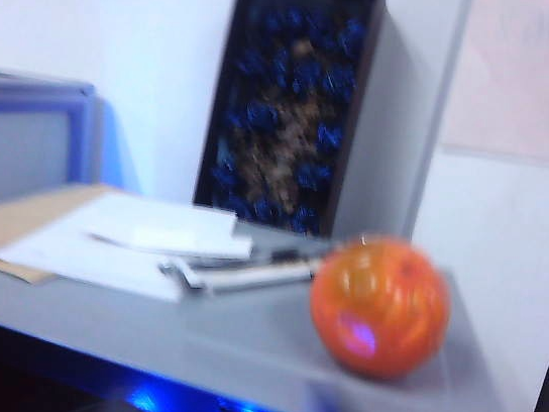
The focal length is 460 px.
Prompt: distance from camera to the spot at (150, 217)? No need to be exact.
Response: 18 in

Prompt: distance from camera to the dark upright box located at (292, 107)? No need to be exact.
Response: 28 in

Prompt: distance from camera to the spot at (520, 207)? No need to be exact.
Response: 22 in

Prompt: distance from camera to the spot at (426, 112)? No need to be exact.
Response: 29 in

Prompt: distance from camera to the spot at (440, 276)? No need to be exact.
Response: 10 in

Prompt: distance from camera to the spot at (20, 66)? No need to be exact.
Response: 36 in

Prompt: what depth is the spot at (48, 253) at
No need to be exact.
Response: 13 in

Prompt: If I'm looking through this camera, how far away is the spot at (10, 205)? No need to be exact.
Response: 17 in

